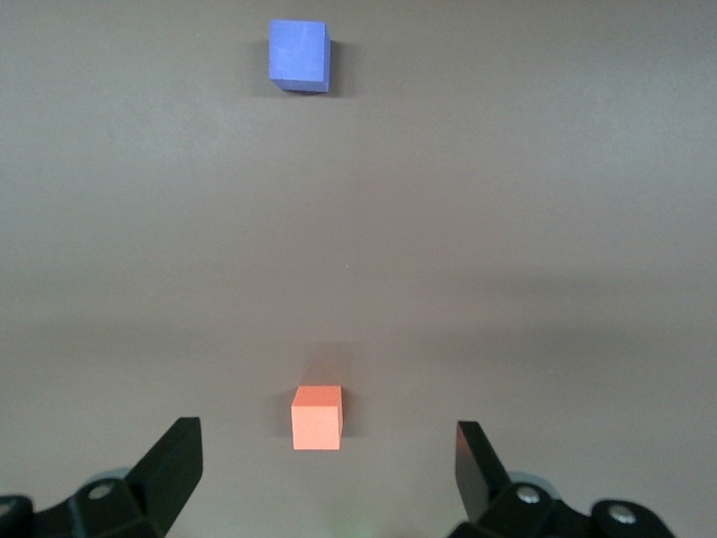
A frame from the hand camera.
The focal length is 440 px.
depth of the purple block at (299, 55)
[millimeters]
468
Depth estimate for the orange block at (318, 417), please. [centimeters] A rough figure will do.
56
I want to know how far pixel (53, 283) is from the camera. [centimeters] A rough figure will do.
59
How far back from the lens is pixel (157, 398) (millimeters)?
619
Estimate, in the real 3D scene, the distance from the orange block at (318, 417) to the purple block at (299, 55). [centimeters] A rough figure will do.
43
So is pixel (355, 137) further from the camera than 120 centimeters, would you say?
No.
